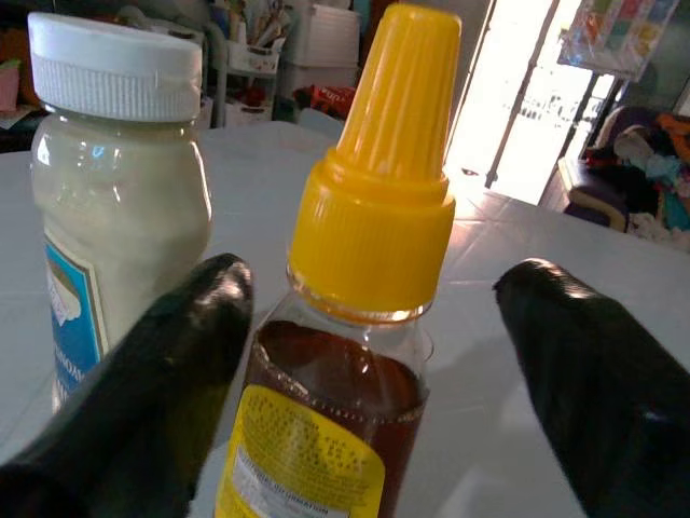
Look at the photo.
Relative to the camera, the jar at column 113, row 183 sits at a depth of 11 cm.
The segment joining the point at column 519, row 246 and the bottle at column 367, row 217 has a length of 40 cm.
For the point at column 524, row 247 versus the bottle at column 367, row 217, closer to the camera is the bottle at column 367, row 217.
